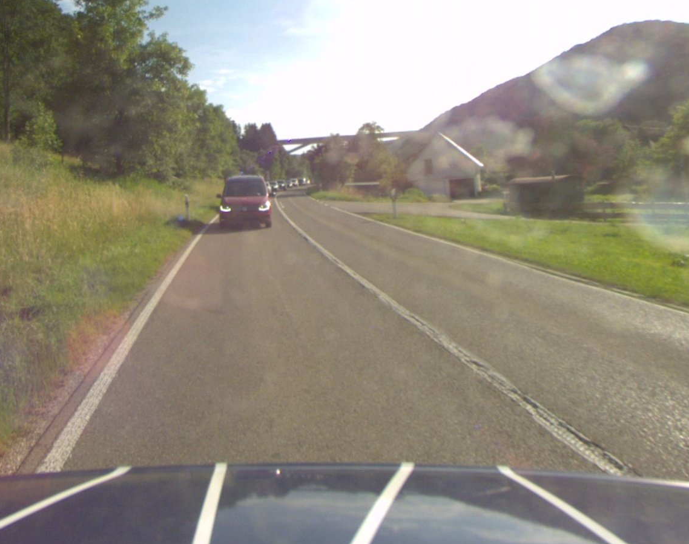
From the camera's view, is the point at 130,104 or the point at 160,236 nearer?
the point at 160,236

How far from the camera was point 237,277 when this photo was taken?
9532 mm

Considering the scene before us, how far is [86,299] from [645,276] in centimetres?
939

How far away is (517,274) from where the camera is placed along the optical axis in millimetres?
9919

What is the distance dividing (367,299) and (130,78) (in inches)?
988

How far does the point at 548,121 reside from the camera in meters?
75.1

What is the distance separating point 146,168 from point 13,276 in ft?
77.2

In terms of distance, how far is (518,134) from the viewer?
245ft

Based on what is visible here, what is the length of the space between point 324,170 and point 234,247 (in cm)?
4293

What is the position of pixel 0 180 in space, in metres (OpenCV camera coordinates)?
(-9.51, -2.41, 13.49)

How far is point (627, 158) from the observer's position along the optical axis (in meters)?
72.0

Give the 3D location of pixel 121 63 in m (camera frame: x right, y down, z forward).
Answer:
(-11.24, -10.42, 25.10)

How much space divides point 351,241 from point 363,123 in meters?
48.9

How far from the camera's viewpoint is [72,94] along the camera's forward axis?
2597cm

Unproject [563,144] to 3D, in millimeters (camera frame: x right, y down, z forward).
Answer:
(24253, -15083, 69347)

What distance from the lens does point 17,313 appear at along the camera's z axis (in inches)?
245

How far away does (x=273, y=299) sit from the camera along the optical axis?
307 inches

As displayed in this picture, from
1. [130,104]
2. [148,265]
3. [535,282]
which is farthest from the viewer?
[130,104]

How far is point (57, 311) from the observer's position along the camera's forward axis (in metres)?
5.90

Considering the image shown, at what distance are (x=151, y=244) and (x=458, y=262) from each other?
680cm

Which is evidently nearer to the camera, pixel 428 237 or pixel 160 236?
pixel 160 236

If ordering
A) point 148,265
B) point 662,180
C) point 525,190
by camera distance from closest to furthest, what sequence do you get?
point 148,265, point 525,190, point 662,180
